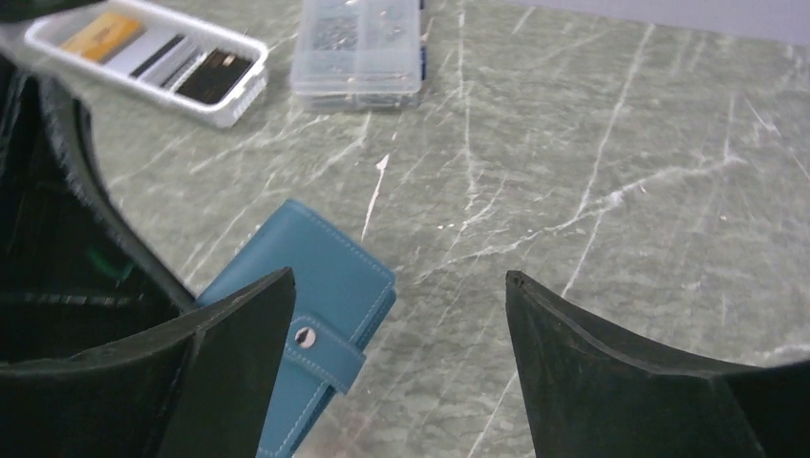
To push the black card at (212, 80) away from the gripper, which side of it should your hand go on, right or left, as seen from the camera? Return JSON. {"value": "right"}
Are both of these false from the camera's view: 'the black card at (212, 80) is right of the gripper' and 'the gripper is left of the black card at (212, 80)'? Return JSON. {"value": "yes"}
